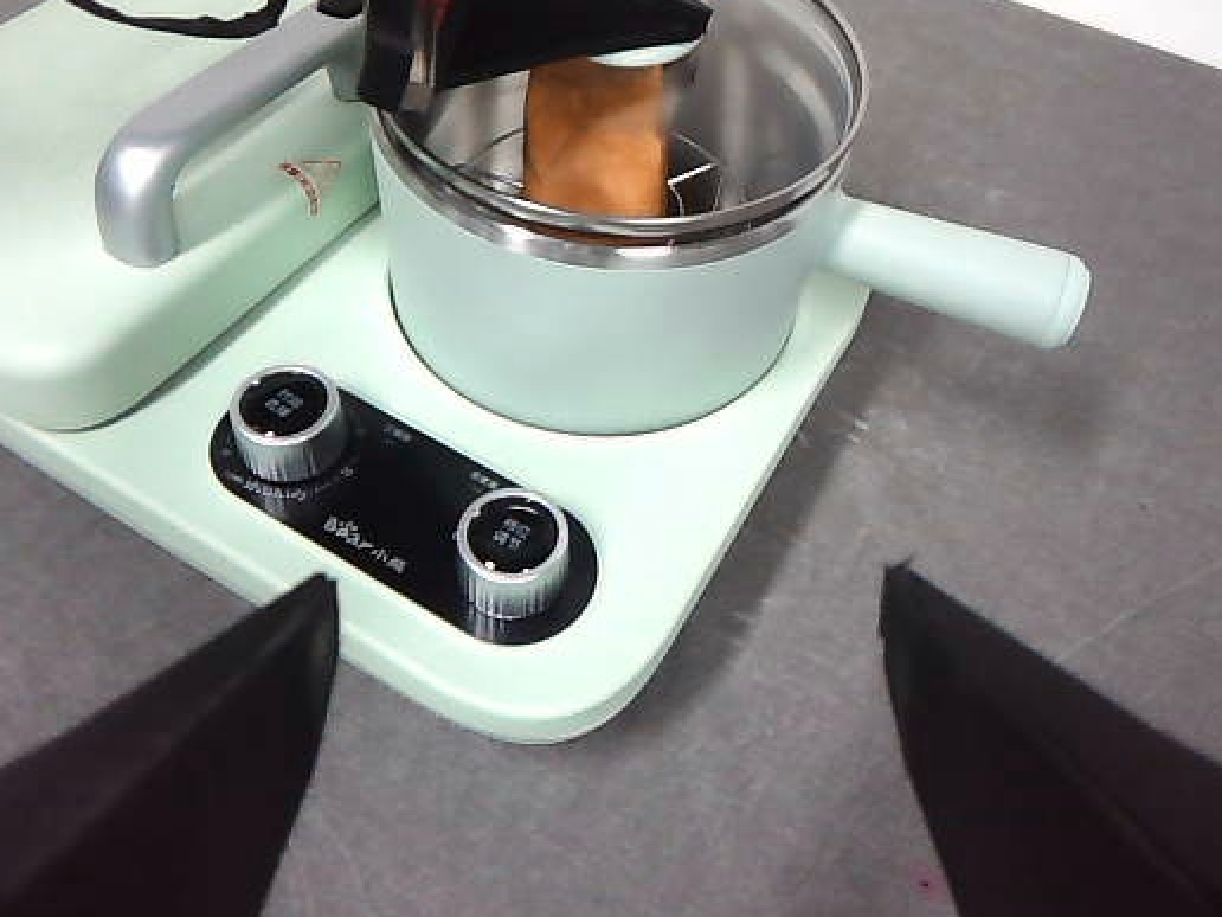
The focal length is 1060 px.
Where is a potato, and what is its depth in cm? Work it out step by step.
Location: (600, 140)
Edges: (527, 135), (669, 141)
Span in the image = √((669 - 527)² + (141 - 135)²) = 142 px
True span ≈ 4.6 cm
Depth = focal length · true span / span in the image = 1060 · 4.6 / 142 = 34.3 cm
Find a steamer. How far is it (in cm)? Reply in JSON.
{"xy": [614, 316], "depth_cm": 31.1}
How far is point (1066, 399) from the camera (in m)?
0.46
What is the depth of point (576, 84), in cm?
32.6
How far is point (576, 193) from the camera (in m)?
0.34
